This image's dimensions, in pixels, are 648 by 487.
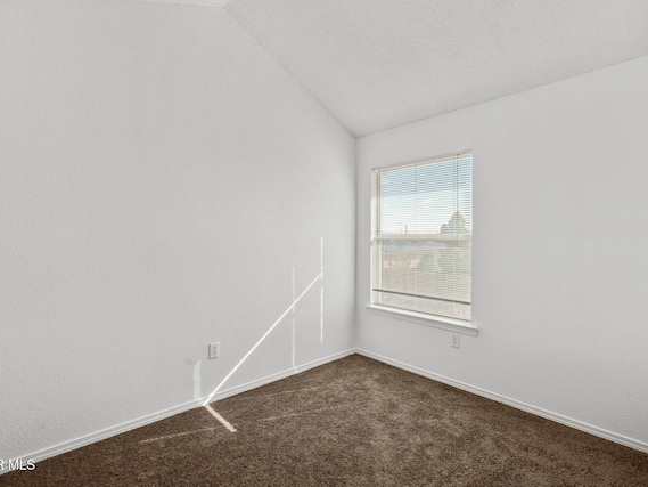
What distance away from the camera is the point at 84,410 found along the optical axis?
6.90 ft

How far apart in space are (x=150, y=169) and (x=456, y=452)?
2539 mm

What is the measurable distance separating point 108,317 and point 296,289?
4.87 feet

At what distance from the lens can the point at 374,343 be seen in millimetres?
3613

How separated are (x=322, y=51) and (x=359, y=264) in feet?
6.55

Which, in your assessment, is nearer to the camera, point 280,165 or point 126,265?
point 126,265

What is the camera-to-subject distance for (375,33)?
2.53 metres

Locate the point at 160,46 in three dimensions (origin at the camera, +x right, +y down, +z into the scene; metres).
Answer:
(-1.10, -1.32, 2.39)

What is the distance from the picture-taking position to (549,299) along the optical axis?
8.02ft

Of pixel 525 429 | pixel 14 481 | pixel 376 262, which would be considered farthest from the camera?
pixel 376 262

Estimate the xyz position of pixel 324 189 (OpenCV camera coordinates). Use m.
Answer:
(0.00, -0.51, 3.44)

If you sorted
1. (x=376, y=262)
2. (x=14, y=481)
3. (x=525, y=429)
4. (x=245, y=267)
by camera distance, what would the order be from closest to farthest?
(x=14, y=481) → (x=525, y=429) → (x=245, y=267) → (x=376, y=262)

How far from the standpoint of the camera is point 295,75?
3.17 metres

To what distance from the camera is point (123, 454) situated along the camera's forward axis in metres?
2.00

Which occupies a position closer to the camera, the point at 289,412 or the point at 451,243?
the point at 289,412

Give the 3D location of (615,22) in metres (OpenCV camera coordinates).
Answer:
(1.58, -1.20, 1.97)

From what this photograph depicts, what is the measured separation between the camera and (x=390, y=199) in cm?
352

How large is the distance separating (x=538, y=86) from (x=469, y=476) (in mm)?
2463

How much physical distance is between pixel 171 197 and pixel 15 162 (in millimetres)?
820

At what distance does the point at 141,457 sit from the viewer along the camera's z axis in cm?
198

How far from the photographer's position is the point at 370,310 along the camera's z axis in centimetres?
362

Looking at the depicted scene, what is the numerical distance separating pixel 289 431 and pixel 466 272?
1.81 metres

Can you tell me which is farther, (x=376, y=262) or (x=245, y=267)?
(x=376, y=262)
